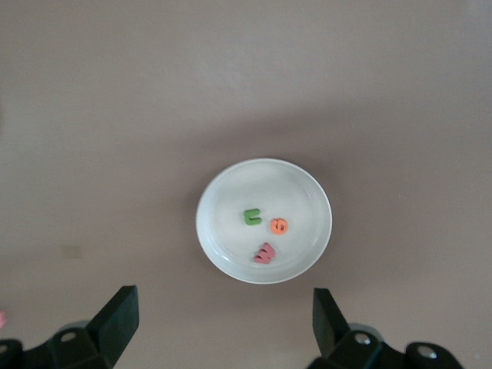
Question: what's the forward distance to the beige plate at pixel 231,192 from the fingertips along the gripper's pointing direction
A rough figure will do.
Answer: Approx. 28 centimeters.

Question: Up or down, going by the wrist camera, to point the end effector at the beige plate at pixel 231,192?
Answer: Up.

